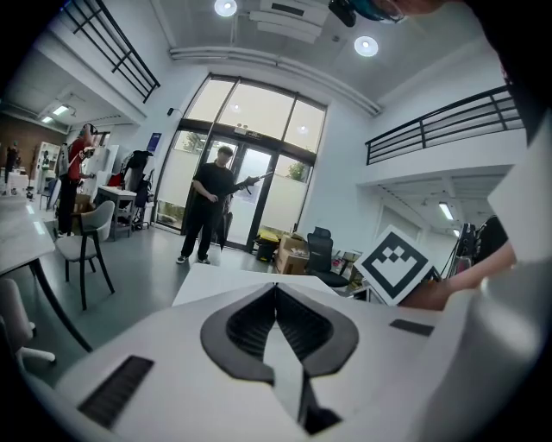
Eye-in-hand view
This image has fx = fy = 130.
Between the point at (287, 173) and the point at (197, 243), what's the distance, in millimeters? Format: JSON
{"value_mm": 2601}
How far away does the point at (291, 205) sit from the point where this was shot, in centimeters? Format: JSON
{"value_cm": 307}
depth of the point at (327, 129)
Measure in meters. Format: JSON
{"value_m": 2.74}
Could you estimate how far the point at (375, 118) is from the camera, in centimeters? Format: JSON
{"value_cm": 271}
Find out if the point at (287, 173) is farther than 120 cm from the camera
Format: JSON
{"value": true}
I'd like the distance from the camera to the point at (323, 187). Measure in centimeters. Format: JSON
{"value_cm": 285}
